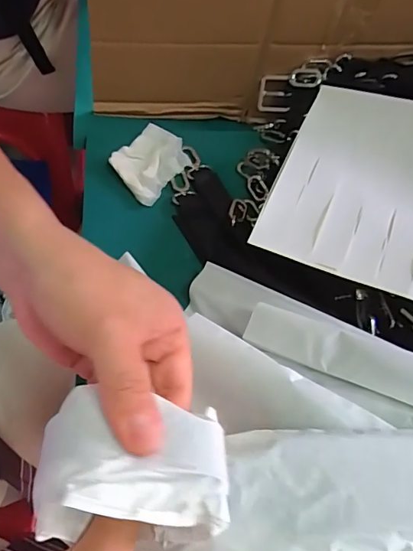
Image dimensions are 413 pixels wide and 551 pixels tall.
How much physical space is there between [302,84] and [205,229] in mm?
188

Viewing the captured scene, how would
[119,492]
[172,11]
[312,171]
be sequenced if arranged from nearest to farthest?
[119,492] < [312,171] < [172,11]

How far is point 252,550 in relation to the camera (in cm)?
17.0

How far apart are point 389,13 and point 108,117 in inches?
10.79

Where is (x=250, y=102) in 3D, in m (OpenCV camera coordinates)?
(0.035, -0.185, 0.495)

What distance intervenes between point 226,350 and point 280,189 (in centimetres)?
15.7

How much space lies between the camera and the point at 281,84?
1.540ft

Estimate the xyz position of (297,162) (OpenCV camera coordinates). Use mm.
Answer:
(66, -91, 384)

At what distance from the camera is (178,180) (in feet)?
1.42

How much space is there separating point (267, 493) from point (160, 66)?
1.352ft

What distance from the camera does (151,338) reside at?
201 mm

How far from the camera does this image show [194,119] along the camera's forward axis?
1.641 ft

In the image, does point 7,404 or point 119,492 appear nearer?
point 119,492

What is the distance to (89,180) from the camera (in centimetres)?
41.2

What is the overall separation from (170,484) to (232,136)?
1.288 ft

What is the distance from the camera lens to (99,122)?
0.46 m

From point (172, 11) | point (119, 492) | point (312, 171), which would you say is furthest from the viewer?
point (172, 11)

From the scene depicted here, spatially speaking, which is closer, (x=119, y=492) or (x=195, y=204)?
(x=119, y=492)

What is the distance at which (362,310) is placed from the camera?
13.63 inches

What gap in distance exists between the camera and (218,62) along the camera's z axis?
17.73 inches

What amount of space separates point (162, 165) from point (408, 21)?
0.834 ft

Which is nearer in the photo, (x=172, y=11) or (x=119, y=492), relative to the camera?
(x=119, y=492)

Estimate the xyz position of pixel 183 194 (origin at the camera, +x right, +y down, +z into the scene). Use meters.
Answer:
(-0.031, -0.076, 0.421)
